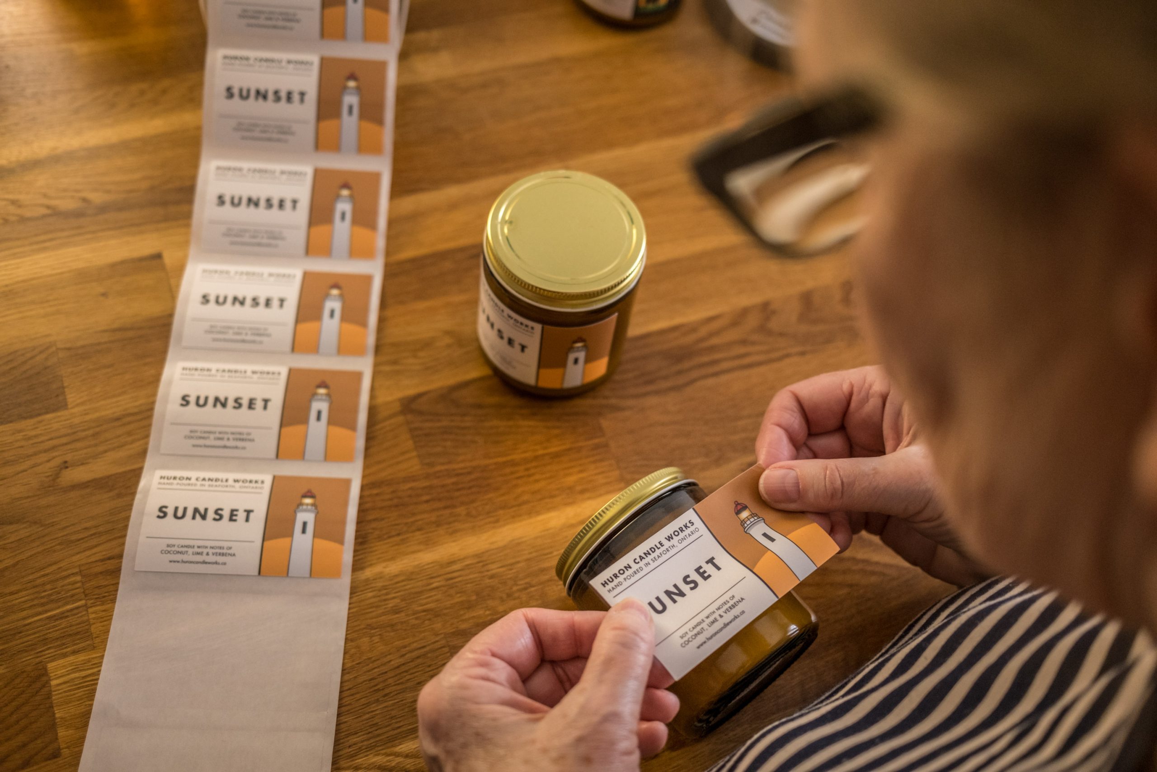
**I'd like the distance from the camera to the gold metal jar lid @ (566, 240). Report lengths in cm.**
52.0cm

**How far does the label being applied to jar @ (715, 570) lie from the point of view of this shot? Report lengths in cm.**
46.7cm

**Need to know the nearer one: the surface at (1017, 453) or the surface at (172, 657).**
The surface at (1017, 453)

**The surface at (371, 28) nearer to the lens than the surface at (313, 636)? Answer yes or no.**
No

